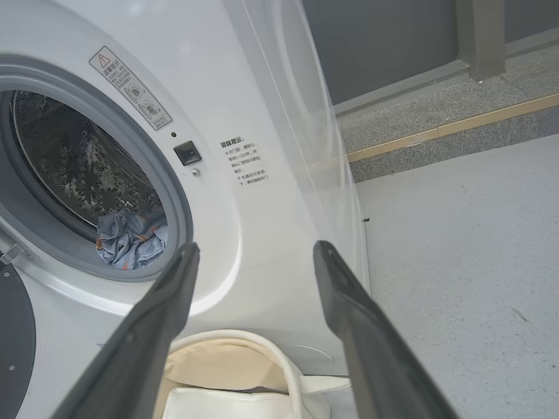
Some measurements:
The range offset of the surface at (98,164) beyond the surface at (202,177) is 42 centimeters.
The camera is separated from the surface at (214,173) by 32 centimeters.
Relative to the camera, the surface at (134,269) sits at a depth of 47 centimeters.
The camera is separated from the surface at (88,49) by 26 centimeters.
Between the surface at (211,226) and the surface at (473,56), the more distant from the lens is the surface at (473,56).
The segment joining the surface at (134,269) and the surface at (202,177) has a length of 26 centimeters.
